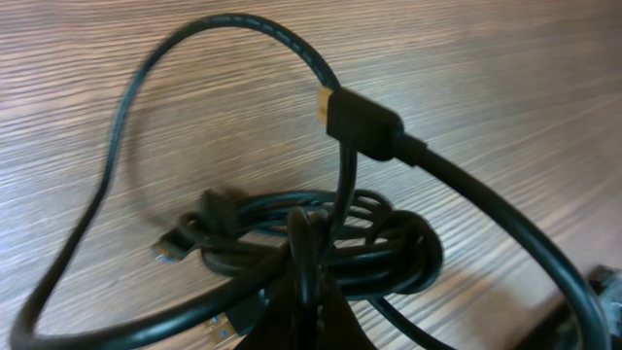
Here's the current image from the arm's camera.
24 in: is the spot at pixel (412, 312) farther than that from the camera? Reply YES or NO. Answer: NO
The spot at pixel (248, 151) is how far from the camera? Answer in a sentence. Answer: I'd say 8.7 in.
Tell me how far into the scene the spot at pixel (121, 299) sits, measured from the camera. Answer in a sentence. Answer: The depth is 7.4 in.
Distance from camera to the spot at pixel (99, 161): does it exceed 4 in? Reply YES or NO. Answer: YES
